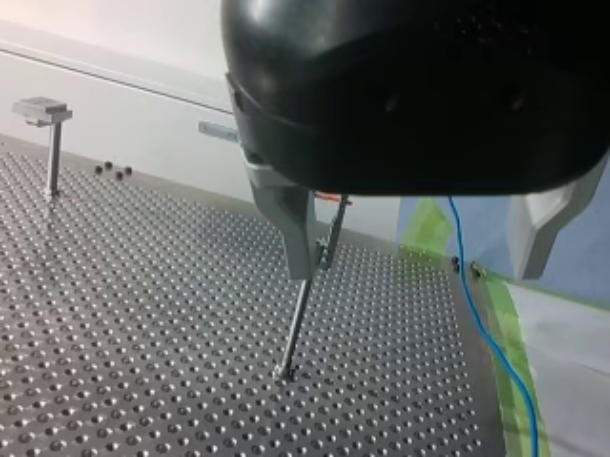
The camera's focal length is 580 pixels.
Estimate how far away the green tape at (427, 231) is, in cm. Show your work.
Physical size ≈ 6.4 cm
Edge pixels: (411, 221), (450, 231)
Size in pixels = sqrt((450 - 411)^2 + (231 - 221)^2) = 40 px
Depth = focal length * physical size / size in pixels = 580 * 6.4 / 40 = 92.8 cm
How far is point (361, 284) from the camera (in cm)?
70.5
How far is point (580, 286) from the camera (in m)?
1.006
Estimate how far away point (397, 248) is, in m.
0.856
